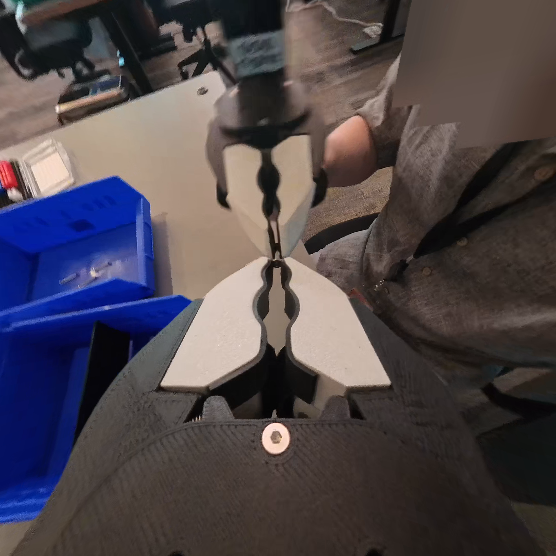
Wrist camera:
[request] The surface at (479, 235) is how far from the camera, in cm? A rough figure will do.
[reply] 24 cm.
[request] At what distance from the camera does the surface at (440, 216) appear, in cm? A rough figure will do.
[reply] 28 cm.
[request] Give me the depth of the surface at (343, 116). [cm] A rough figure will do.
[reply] 157 cm.
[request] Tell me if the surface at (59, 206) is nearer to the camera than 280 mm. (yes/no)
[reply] No.
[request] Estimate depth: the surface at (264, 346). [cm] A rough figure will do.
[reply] 7 cm.
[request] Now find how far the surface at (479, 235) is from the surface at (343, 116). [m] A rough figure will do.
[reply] 1.70 m.
